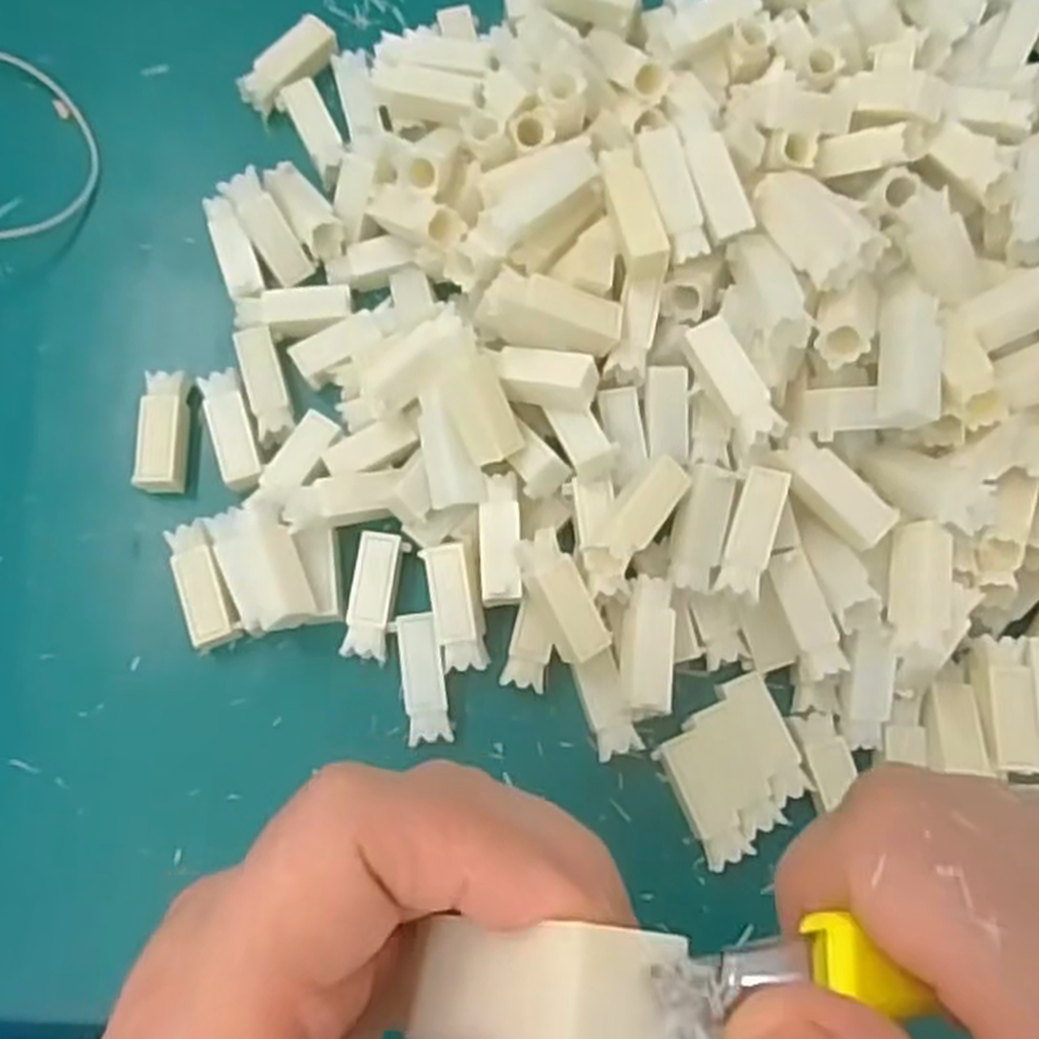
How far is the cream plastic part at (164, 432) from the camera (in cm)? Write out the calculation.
Edge pixels: (167, 372), (157, 493)
Real span ≈ 6.3 cm
Span in the image = √((167 − 157)² + (493 − 372)²) = 121 px
Focal length ≈ 960 px
Depth = focal length × real span ÷ span in the image = 960 × 6.3 ÷ 121 = 50.0 cm
